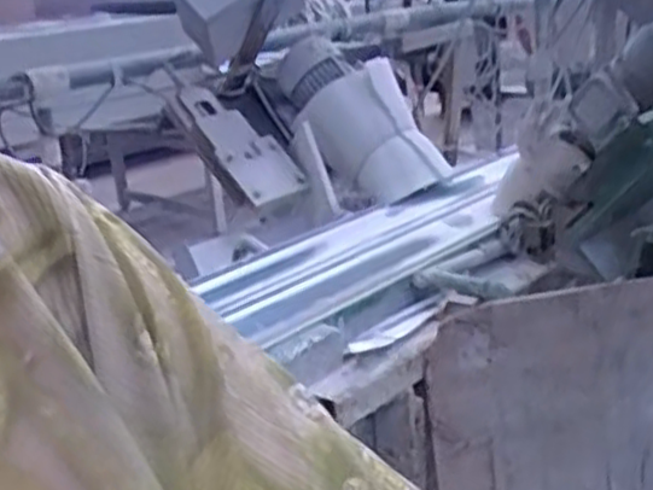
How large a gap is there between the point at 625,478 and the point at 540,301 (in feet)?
1.137

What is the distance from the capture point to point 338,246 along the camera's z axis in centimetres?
173.9

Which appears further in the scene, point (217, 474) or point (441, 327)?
point (441, 327)

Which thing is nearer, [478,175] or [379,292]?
[379,292]

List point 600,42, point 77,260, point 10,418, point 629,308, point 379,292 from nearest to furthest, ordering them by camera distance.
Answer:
point 10,418 < point 77,260 < point 629,308 < point 379,292 < point 600,42

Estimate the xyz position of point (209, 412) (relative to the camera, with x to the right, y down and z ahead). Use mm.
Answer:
(-29, 42, 216)

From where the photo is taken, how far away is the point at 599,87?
1.419 meters

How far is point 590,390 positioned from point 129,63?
6.578 ft

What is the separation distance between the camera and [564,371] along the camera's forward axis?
4.313 feet

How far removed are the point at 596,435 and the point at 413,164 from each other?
734mm

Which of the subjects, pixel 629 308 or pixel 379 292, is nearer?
pixel 629 308

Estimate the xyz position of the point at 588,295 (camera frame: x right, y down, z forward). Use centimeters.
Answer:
(39.1, 7.5, 127.6)

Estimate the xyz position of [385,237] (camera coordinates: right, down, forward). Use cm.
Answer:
(11.9, -1.6, 173.4)

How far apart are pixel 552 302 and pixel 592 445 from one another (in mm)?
261

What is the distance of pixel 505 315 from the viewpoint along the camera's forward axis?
1285mm

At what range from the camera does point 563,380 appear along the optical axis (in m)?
1.323

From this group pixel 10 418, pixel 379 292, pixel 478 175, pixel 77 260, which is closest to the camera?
pixel 10 418

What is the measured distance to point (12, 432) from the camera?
0.181 metres

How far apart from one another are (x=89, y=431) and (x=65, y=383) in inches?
0.46

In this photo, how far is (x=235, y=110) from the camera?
191.0cm

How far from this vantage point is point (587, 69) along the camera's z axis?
9.102 ft

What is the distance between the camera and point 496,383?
4.261 feet

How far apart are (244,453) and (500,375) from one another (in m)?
1.121
